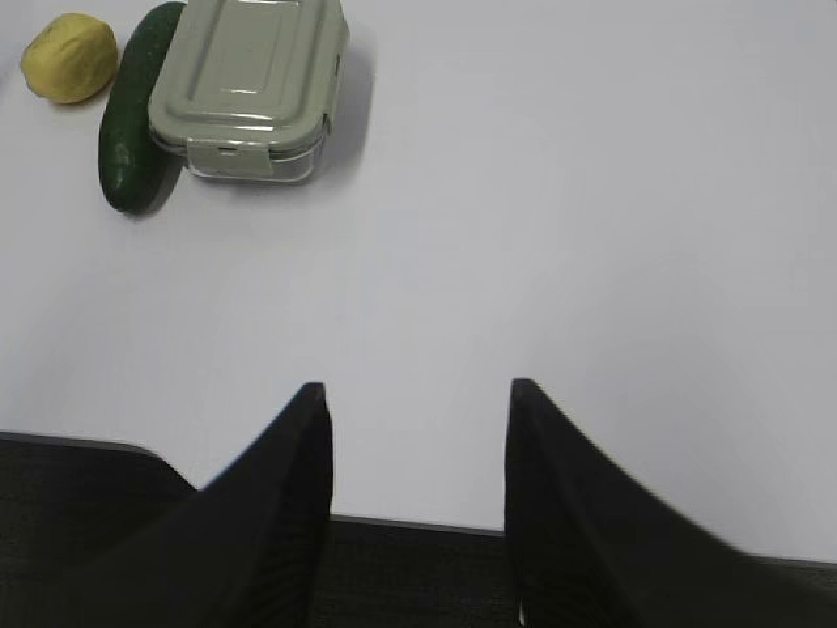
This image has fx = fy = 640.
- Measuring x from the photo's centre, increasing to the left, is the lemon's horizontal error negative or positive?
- Positive.
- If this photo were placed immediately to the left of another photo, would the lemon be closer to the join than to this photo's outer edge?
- No.
